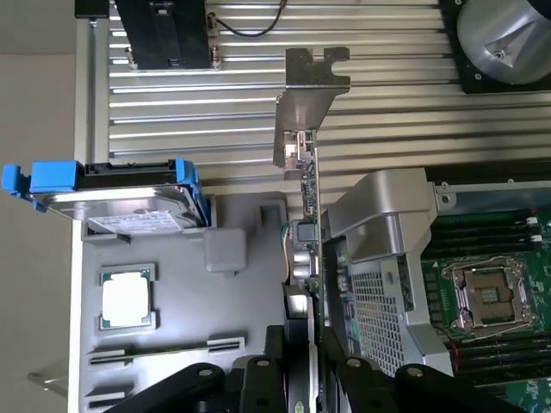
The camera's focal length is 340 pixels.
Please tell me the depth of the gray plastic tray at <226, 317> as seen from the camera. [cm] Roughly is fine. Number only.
35
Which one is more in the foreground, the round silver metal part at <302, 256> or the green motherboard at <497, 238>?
round silver metal part
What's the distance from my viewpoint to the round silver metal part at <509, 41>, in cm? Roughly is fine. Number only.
41
